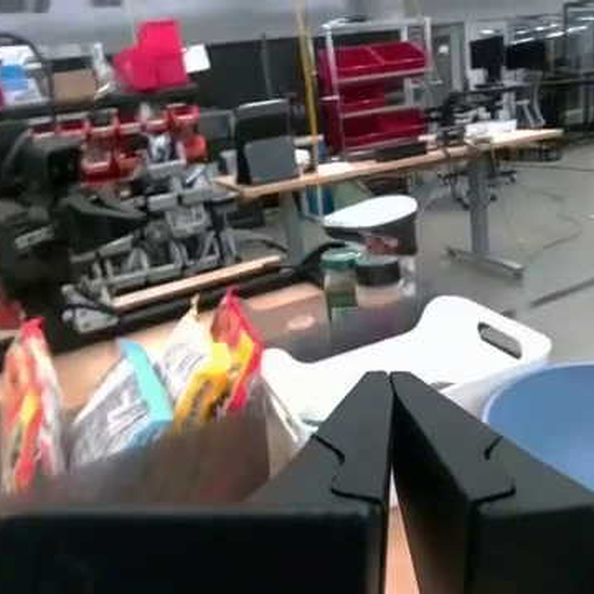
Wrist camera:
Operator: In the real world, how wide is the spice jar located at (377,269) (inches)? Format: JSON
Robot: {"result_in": 1.7}
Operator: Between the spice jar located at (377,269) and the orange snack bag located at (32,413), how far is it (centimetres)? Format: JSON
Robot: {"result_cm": 30.0}
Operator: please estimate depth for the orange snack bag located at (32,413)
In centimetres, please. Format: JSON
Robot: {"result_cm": 32.8}
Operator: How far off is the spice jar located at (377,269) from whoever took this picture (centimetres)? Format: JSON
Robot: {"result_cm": 49.8}
